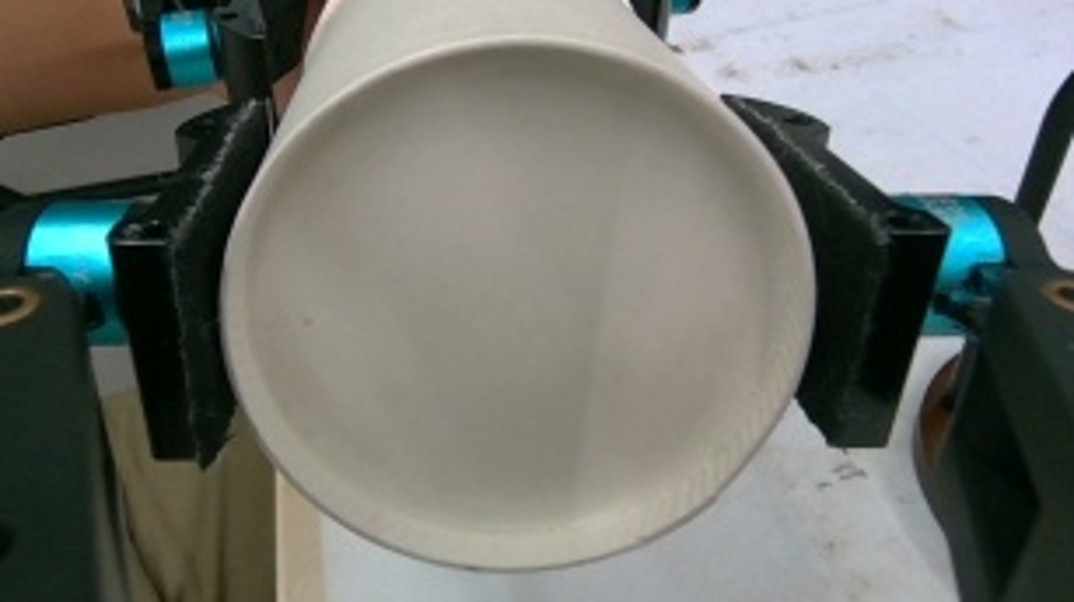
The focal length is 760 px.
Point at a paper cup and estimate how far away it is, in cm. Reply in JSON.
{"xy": [519, 278], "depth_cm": 7.4}
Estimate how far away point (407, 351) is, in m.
0.08
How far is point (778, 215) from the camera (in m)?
0.07
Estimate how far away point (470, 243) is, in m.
0.07
